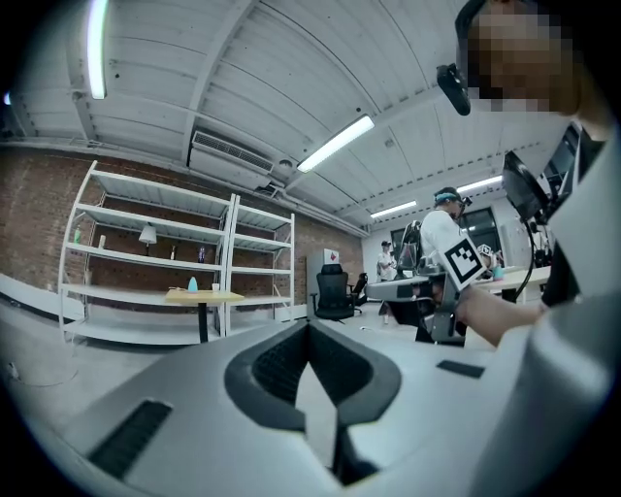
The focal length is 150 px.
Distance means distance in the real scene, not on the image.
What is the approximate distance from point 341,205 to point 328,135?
7.282 ft

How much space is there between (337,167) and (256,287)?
264.0 centimetres

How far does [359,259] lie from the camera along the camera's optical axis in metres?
5.160

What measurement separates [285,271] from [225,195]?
5.656ft

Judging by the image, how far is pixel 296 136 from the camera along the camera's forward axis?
1.852m

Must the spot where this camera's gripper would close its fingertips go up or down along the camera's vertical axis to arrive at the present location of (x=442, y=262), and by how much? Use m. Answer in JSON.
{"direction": "up", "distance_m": 0.033}

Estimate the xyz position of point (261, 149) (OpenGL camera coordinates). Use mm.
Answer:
(-768, 1594, -2029)

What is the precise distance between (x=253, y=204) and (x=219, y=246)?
1147 mm

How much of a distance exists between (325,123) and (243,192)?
1.867 m

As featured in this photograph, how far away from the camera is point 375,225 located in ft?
17.187

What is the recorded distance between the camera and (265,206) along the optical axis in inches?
113.46

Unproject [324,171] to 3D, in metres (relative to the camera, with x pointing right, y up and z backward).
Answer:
(0.290, 1.484, -2.625)

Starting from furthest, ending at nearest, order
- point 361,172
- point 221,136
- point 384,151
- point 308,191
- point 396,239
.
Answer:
point 396,239 > point 308,191 > point 361,172 > point 384,151 > point 221,136

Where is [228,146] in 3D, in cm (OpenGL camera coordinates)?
(-114.2, 144.5, -166.9)

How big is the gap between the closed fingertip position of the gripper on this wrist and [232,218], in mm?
1980

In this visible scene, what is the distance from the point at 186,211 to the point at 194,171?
68.2 cm

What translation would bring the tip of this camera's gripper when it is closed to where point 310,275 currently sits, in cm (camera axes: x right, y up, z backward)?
(0.4, -53.1, -302.1)

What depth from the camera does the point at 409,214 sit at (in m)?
4.380

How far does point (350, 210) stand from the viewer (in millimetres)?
3919

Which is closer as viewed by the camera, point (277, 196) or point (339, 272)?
point (339, 272)

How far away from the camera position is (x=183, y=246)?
176.3 centimetres

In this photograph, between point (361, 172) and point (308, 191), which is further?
point (308, 191)

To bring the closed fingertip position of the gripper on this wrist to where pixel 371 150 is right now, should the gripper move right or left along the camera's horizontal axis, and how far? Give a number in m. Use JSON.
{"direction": "right", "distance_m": 1.021}

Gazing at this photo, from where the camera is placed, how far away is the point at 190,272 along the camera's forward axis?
69.93 inches

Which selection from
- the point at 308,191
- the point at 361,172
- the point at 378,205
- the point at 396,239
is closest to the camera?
the point at 361,172

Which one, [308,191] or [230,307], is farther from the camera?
[308,191]

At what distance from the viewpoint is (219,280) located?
1.984 metres
